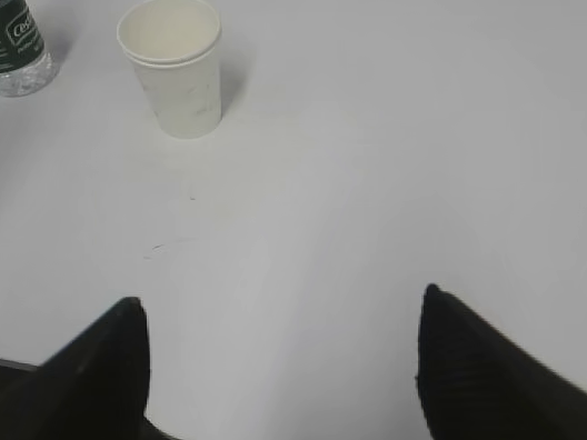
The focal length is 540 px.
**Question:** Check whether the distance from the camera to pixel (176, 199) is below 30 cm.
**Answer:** No

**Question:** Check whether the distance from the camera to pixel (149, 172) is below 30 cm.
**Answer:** No

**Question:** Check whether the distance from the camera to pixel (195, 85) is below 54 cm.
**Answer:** Yes

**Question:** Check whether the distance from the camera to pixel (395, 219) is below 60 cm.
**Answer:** Yes

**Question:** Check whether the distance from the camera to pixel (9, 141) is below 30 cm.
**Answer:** No

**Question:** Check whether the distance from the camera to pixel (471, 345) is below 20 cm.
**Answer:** Yes

